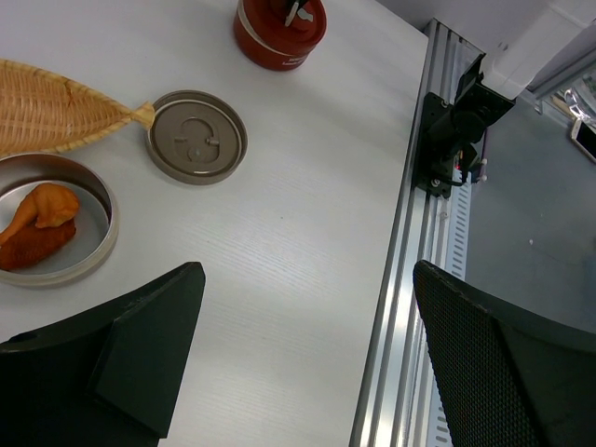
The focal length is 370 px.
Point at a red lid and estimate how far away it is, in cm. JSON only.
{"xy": [299, 37], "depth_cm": 48.0}
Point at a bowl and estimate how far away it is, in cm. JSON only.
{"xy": [23, 171], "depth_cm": 32.7}
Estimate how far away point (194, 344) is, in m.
0.36
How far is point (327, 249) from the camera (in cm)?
46.3
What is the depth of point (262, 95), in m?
0.50
